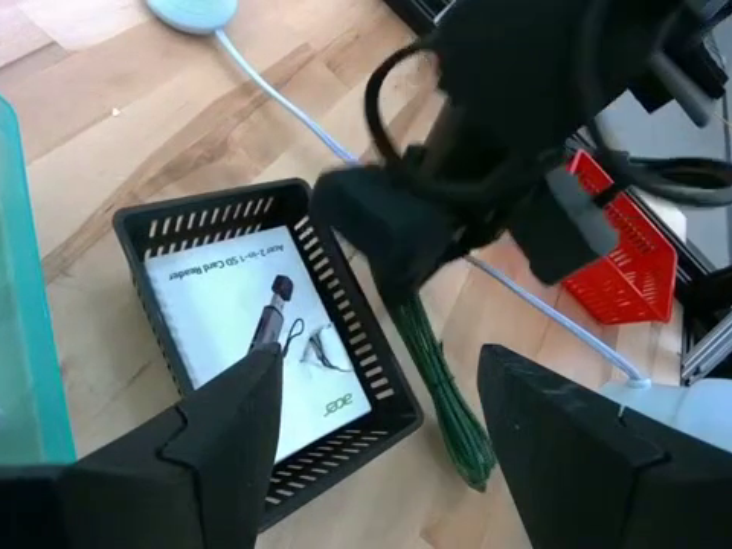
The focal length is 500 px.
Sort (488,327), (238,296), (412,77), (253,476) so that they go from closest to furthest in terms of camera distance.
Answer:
(253,476), (238,296), (488,327), (412,77)

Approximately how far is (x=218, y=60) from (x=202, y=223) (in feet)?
0.56

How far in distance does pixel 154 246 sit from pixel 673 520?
0.24m

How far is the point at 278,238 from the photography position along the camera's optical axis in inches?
11.09

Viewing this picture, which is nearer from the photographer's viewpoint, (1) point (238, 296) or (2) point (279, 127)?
(1) point (238, 296)

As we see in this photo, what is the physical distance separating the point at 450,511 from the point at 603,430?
0.927 ft

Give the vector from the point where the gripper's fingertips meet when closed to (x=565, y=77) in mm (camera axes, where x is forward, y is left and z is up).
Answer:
(49, -59, 82)

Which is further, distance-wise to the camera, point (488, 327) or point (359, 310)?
point (488, 327)

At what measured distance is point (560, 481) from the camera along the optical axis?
0.08 m

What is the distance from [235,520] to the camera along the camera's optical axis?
0.237ft

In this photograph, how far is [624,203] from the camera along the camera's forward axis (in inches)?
20.33

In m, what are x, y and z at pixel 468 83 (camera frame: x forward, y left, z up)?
(0.168, -0.034, 0.064)

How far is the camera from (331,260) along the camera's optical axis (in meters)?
0.28

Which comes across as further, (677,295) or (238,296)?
(677,295)

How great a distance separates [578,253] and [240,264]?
171mm

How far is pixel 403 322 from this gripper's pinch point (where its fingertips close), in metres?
0.24

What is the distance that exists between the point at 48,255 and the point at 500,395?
244 mm

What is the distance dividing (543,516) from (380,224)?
0.470 feet

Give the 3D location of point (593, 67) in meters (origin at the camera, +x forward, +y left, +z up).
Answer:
(0.155, -0.069, 0.063)

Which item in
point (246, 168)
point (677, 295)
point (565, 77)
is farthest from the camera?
point (677, 295)

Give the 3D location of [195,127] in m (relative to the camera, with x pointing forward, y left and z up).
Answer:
(0.327, 0.115, 0.099)

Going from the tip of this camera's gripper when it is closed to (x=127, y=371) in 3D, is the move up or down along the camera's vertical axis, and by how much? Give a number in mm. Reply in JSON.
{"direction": "down", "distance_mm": 29}

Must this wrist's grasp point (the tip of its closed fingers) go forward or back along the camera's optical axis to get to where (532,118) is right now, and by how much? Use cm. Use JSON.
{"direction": "forward", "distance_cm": 5.9}

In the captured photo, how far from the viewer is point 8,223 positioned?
23.8 cm

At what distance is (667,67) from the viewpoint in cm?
74.5

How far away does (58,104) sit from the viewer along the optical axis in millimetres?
279

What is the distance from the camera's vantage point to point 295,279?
276mm
